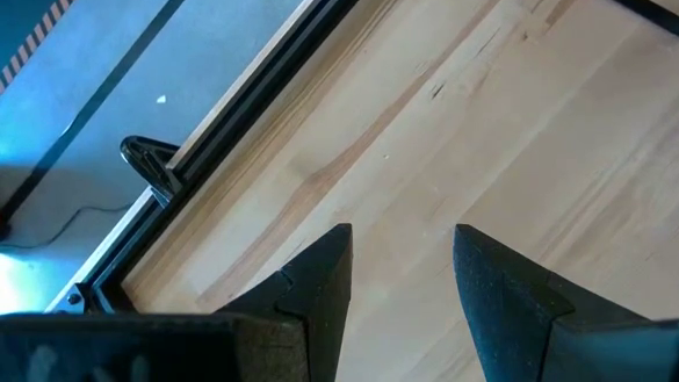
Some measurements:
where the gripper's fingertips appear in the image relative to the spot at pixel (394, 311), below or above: Above.
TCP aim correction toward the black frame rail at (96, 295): Left: 10.1in / down: 6.1in.
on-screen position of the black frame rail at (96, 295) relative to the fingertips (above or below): Below.
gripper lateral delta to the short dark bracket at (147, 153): Left: 8.2in.
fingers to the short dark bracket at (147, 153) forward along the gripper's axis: 8.5in.
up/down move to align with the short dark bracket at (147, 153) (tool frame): Down: 1.5in.
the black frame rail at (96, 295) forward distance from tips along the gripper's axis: 6.9in.
